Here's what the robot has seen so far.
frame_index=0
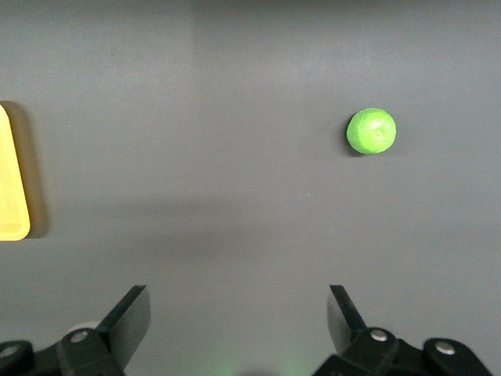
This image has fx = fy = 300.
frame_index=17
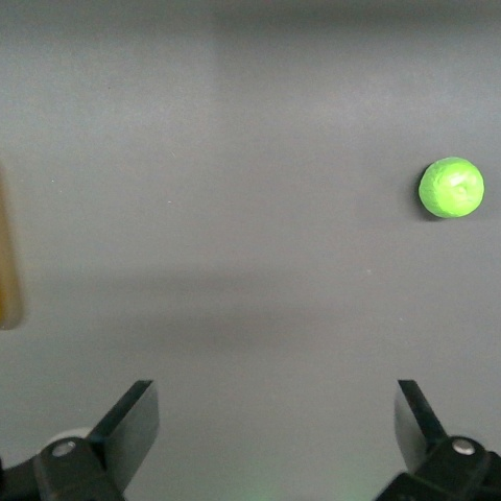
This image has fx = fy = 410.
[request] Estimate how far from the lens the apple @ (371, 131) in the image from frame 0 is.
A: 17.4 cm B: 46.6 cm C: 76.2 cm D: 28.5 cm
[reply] B
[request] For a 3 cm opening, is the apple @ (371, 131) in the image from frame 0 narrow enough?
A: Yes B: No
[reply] B
